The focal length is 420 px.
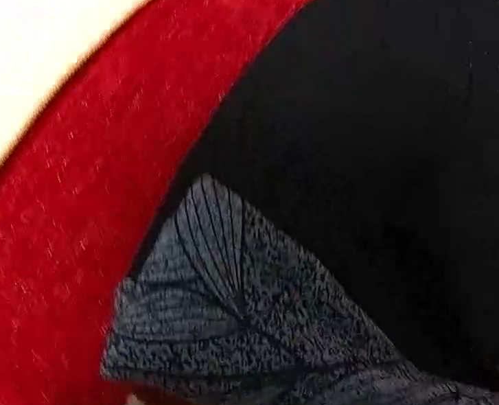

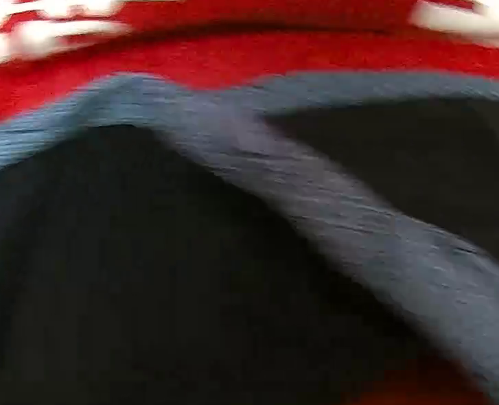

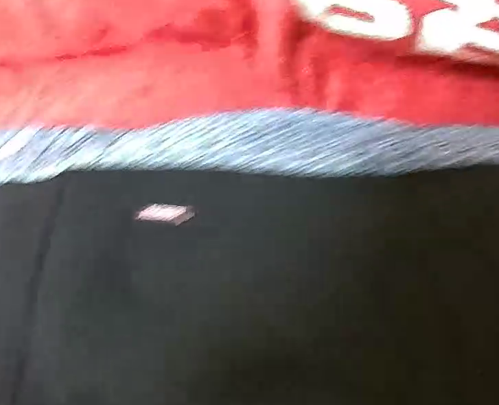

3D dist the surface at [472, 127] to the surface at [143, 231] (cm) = 16
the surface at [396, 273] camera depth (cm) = 16
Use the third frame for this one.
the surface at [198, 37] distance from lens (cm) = 24
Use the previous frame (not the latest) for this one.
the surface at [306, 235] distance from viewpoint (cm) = 20
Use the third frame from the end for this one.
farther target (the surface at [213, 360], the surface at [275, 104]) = surface at [275, 104]
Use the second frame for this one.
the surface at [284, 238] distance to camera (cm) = 20
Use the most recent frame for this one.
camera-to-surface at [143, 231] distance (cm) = 19
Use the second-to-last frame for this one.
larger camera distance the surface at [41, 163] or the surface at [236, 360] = surface at [41, 163]
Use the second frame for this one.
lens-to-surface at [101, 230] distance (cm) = 21
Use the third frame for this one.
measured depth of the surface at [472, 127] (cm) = 18
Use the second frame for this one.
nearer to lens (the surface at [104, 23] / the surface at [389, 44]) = surface at [104, 23]
